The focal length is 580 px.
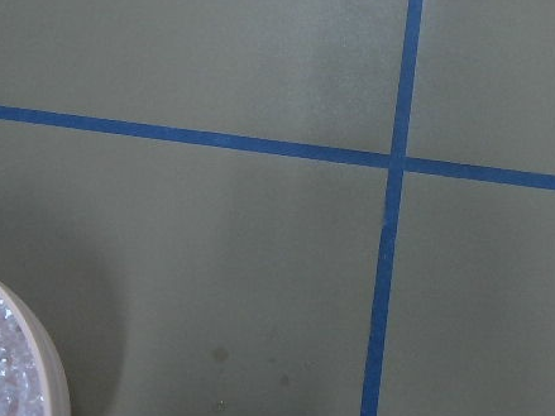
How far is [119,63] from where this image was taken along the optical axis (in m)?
0.430

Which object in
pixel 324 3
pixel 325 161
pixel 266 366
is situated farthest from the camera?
pixel 324 3

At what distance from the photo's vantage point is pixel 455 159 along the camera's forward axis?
396 millimetres

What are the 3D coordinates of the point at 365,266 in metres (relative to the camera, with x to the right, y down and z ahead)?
(0.058, 0.038, 0.383)

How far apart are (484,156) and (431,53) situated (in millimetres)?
84

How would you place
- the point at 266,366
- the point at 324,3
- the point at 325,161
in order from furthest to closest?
the point at 324,3 > the point at 325,161 > the point at 266,366

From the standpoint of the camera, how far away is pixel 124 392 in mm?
375

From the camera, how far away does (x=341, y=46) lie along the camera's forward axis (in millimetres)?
421

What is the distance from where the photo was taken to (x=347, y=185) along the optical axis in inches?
15.61

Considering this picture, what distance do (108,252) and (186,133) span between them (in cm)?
9.8

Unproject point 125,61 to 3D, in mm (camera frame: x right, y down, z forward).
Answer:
(-113, -109, 430)

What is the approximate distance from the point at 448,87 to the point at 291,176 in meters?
0.128

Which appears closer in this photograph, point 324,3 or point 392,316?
point 392,316

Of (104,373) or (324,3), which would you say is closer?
(104,373)

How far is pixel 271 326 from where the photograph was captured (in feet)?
1.242

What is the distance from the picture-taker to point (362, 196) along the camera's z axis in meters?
0.394

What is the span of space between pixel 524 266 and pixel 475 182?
6.1cm

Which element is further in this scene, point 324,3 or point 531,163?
point 324,3

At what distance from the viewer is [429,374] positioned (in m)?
0.365

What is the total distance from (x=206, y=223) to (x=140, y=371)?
0.103 metres

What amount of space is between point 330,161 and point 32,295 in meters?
0.219

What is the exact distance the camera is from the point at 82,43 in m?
0.436

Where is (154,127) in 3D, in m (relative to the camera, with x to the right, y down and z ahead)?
(-0.088, -0.058, 0.416)
